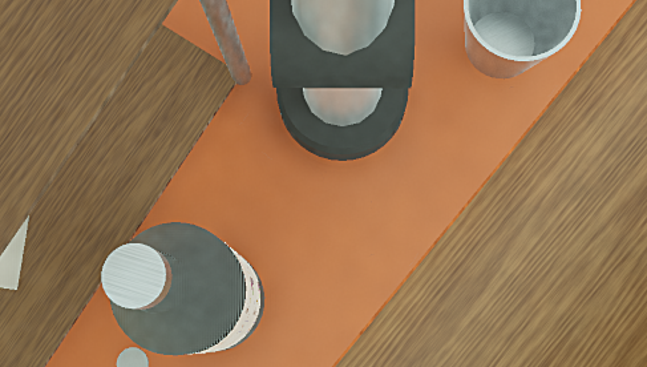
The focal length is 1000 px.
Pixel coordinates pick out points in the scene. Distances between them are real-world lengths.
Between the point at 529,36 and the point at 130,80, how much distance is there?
315mm

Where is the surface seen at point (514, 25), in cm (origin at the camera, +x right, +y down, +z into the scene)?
(15.0, -12.4, 78.4)

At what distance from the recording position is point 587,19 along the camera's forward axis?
0.788 meters

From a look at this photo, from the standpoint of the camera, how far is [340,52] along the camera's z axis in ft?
1.849

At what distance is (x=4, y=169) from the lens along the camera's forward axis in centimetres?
53.3

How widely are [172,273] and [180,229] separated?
86 millimetres

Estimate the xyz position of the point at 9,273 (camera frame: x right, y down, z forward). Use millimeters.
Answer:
(-232, 66, 738)

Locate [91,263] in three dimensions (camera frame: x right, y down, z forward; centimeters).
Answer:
(-17.7, 6.1, 76.0)

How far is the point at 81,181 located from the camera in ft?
2.526

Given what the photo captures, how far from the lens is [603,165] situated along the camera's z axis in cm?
140.5

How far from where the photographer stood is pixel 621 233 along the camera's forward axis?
54.73 inches

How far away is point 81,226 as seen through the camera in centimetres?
76.4

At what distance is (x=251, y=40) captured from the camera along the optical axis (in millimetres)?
791

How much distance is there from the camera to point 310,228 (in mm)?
767
